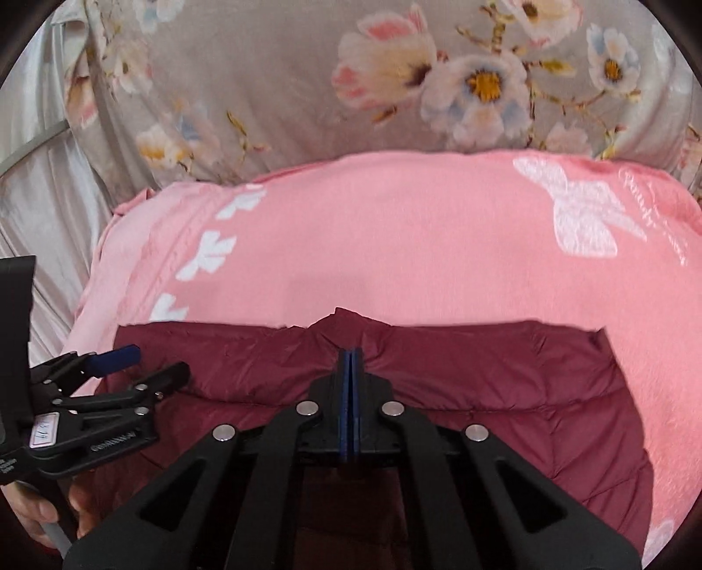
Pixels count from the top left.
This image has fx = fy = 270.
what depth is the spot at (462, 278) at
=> Approx. 10.1 inches
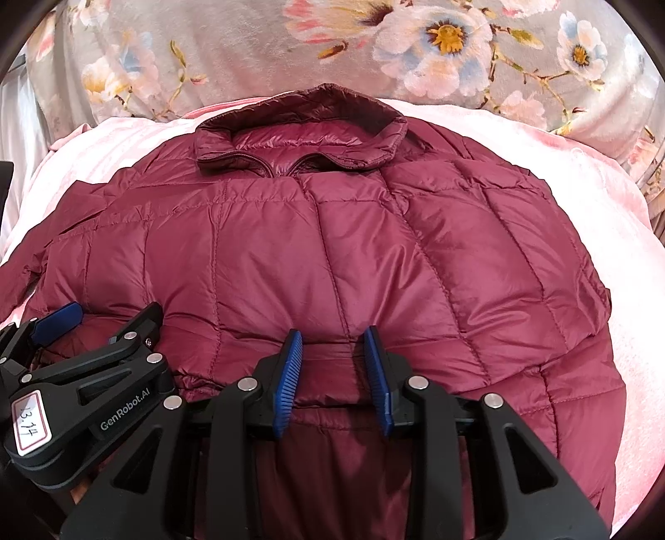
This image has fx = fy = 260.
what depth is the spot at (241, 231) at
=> Approx. 5.5 inches
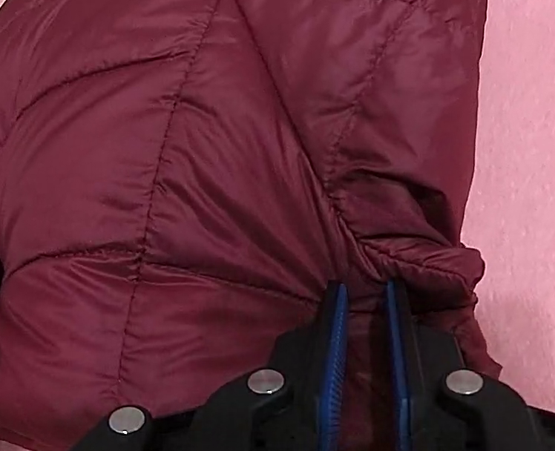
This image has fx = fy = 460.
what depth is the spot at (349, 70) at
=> Approx. 4.4 inches
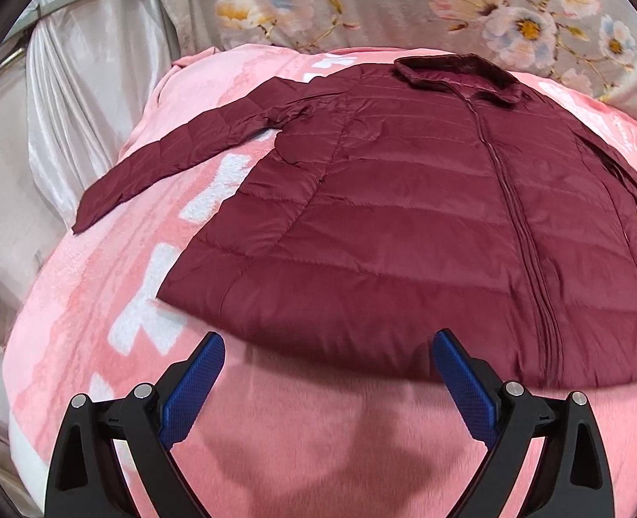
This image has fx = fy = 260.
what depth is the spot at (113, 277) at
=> Approx. 8.6 inches
